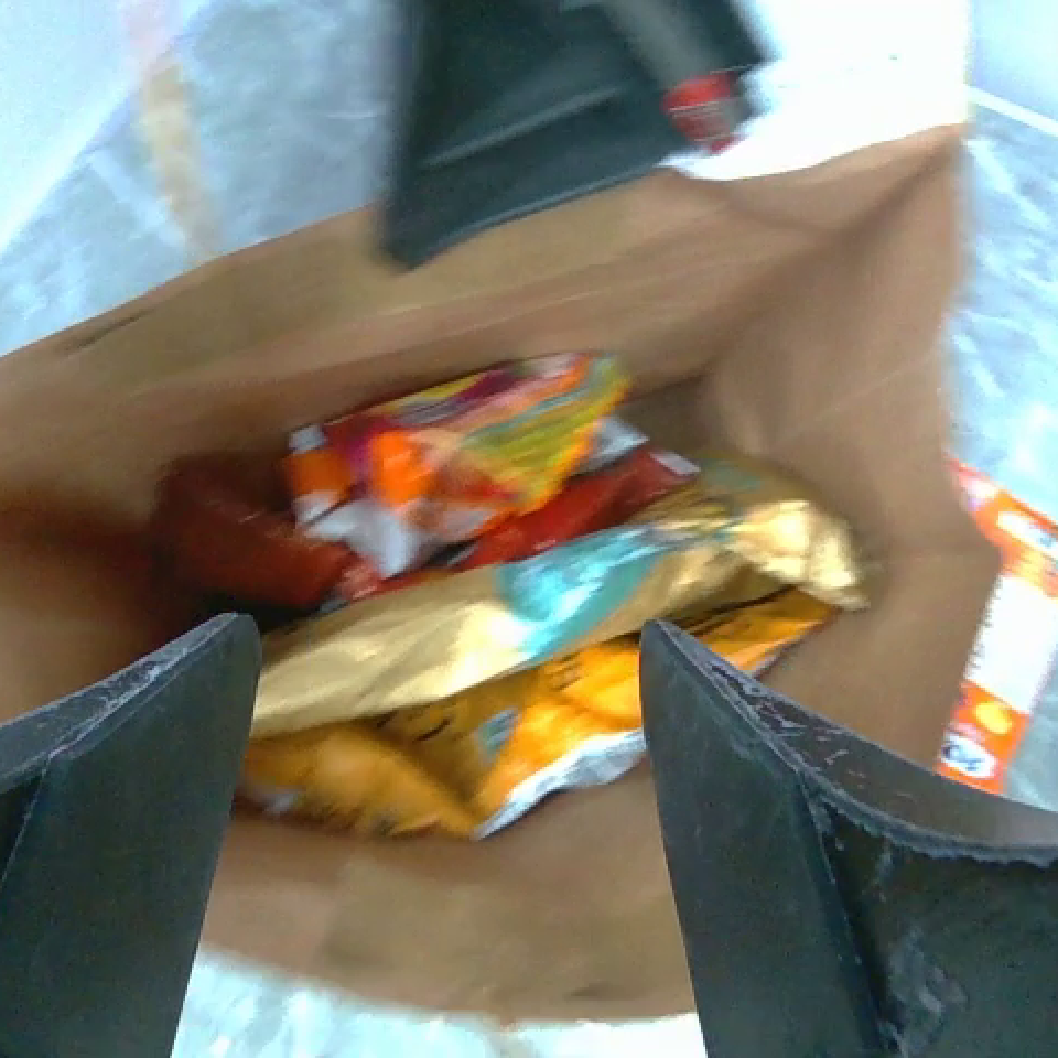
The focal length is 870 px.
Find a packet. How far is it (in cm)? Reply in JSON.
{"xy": [397, 479], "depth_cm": 29.7}
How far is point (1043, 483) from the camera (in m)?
0.48
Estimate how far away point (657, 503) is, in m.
0.32
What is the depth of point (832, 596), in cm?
28.1
